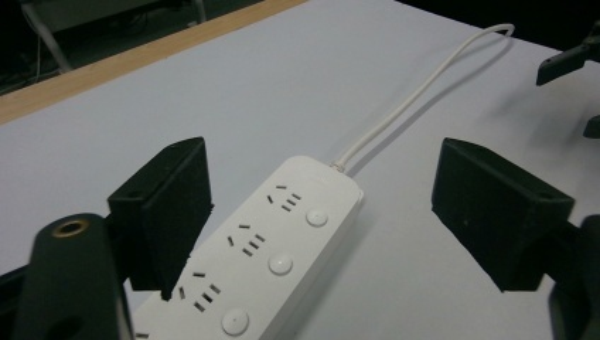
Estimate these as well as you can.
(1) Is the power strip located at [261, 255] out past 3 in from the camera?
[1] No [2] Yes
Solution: 2
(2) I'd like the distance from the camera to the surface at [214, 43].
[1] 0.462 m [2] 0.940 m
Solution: 1
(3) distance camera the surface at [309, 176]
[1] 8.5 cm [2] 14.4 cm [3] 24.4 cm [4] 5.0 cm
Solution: 3
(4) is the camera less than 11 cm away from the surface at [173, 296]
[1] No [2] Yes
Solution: 1
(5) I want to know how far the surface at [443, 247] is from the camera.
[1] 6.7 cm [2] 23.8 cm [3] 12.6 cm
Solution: 2
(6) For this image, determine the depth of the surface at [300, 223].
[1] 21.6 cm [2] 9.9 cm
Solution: 1
